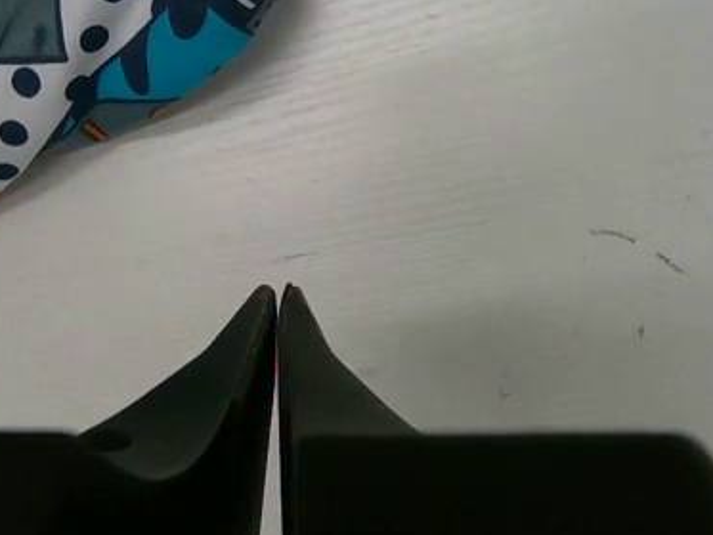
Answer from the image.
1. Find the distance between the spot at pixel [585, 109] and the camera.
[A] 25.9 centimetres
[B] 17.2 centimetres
[A]
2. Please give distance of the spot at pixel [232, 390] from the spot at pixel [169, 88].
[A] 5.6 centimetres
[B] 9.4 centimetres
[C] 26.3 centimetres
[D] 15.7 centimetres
[D]
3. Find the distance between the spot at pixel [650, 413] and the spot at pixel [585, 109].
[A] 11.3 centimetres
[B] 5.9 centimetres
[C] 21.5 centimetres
[A]
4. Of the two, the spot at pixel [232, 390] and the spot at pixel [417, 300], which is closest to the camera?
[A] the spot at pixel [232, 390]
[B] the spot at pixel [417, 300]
[A]
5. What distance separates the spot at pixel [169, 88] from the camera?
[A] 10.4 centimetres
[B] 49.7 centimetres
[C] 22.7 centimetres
[C]
